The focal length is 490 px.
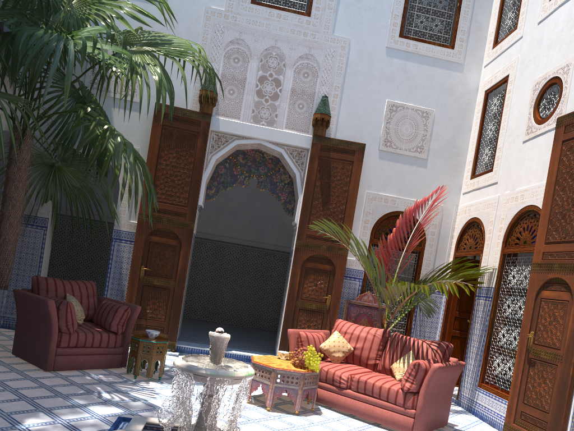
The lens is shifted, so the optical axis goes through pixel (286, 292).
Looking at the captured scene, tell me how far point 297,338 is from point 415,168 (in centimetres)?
258

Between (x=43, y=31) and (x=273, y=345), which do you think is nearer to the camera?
(x=43, y=31)

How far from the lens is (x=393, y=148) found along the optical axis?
5.41 meters

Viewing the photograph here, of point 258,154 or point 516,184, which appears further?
point 258,154

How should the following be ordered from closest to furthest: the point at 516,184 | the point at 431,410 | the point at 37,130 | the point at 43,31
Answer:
the point at 43,31 < the point at 431,410 < the point at 516,184 < the point at 37,130

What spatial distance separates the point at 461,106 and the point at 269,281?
12.9 ft

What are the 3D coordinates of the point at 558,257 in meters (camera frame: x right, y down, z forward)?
(1.97, -0.26, 3.57)

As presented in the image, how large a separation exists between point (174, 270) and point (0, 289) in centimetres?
167

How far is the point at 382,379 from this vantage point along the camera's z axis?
3.77 metres

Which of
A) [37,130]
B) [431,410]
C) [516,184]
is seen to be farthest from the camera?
[37,130]

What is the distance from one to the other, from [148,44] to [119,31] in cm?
38

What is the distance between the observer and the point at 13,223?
3.85m

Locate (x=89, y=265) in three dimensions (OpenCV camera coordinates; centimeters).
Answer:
(-312, -44, 776)

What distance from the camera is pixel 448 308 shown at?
545cm

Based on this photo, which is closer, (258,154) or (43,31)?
(43,31)

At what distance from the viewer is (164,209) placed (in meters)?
5.06

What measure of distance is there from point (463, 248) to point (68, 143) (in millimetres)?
4253

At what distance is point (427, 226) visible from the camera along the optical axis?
5492 millimetres

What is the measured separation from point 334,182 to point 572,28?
240 centimetres

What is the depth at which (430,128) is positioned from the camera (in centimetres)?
545

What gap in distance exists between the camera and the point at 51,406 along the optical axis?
2.89 metres

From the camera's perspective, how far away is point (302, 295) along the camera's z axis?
17.4 feet

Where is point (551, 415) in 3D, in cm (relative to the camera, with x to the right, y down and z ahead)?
(184, 85, 341)
